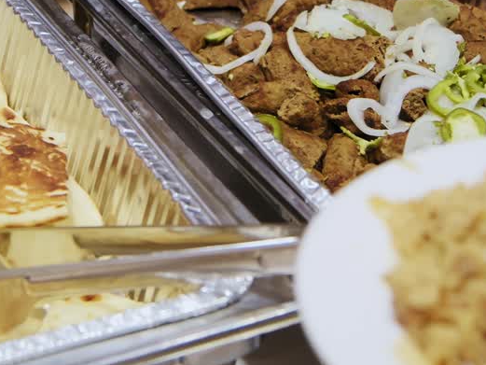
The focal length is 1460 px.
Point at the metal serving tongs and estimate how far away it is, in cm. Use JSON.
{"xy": [106, 275], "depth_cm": 76.8}
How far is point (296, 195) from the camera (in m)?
0.936
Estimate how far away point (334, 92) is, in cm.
112.9
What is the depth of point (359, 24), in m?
1.200
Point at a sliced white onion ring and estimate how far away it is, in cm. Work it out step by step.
Position in the image: (314, 68)
Opposite edges: (285, 40), (355, 78)
Apparent size = sqrt((355 - 285)^2 + (78 - 40)^2) = 80 px
True size ≈ 6.2 cm
Distance from the camera = focal length * true size / apparent size = 1460 * 6.2 / 80 = 113.2 cm
